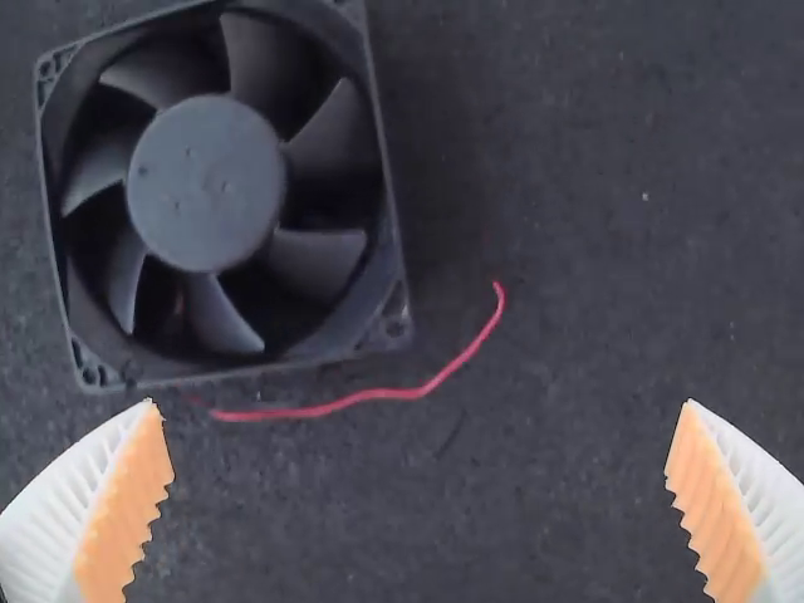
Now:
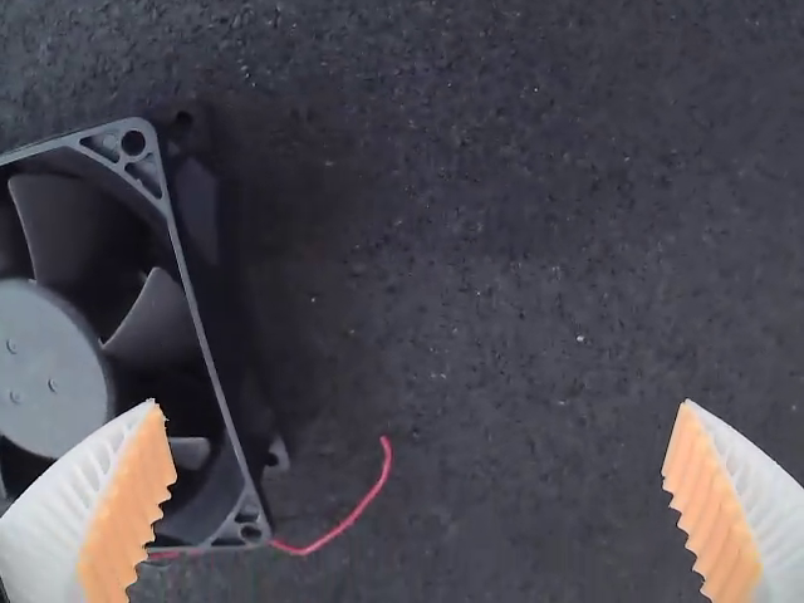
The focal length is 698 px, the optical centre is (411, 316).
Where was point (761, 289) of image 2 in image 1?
[773, 171]
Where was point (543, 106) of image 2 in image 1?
[603, 27]
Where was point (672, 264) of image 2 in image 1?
[705, 145]
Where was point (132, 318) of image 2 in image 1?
[314, 124]
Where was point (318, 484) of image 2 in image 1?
[433, 339]
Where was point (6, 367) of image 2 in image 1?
[175, 173]
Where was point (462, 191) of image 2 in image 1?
[553, 81]
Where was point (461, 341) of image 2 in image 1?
[557, 197]
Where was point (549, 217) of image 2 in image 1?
[615, 104]
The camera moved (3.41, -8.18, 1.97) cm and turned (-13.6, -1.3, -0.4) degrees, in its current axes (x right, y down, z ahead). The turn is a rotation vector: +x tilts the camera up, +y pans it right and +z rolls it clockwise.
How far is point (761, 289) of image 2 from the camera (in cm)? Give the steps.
Same point in image 1: (773, 171)
Lens distortion: too large to triangulate
Depth by eye ≈ 15.0 cm
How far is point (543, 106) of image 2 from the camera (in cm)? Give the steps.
Same point in image 1: (603, 27)
Lens distortion: too large to triangulate
Depth by eye ≈ 13.5 cm
